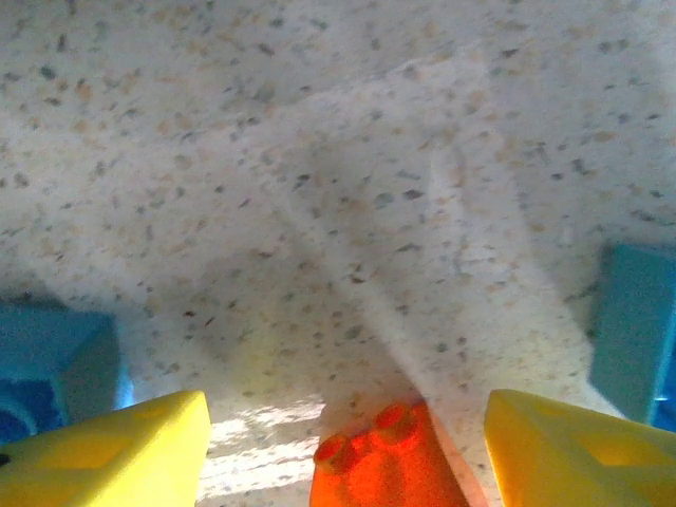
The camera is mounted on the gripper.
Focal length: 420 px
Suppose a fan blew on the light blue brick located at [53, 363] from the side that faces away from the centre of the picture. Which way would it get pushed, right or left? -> Right
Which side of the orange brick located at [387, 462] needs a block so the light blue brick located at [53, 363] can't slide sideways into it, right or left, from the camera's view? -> Left
